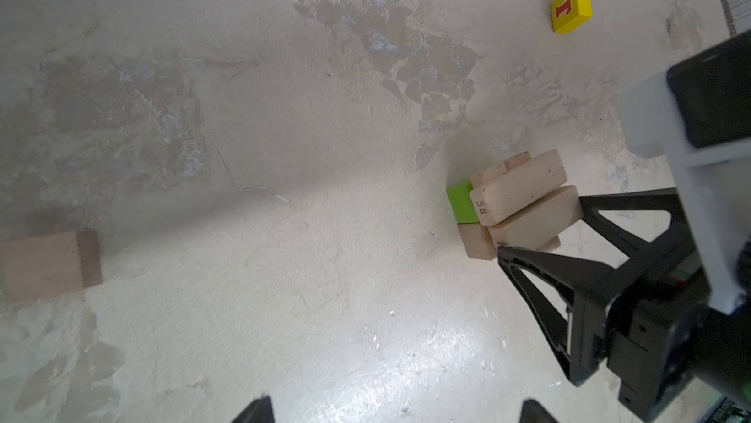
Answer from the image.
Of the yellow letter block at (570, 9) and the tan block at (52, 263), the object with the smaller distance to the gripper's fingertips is the tan block.
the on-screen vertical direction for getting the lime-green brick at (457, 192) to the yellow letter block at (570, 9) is up
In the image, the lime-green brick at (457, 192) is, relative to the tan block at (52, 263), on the right.
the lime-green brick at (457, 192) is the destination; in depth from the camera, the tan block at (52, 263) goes farther
